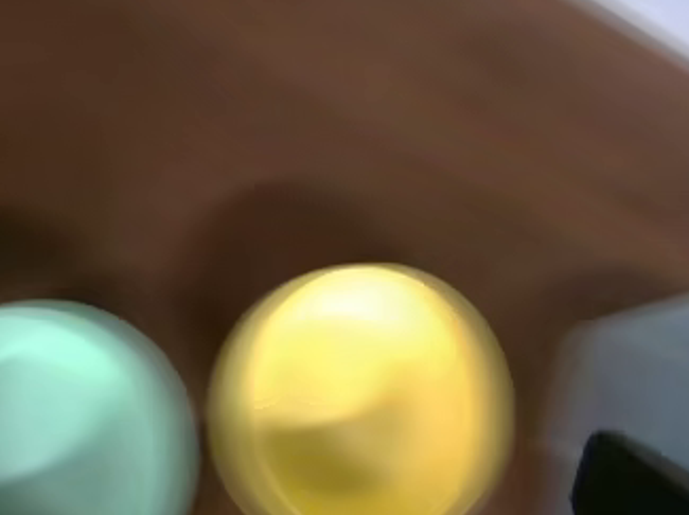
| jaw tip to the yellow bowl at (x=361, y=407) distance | 25.8 centimeters |
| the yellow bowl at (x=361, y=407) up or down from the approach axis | down |
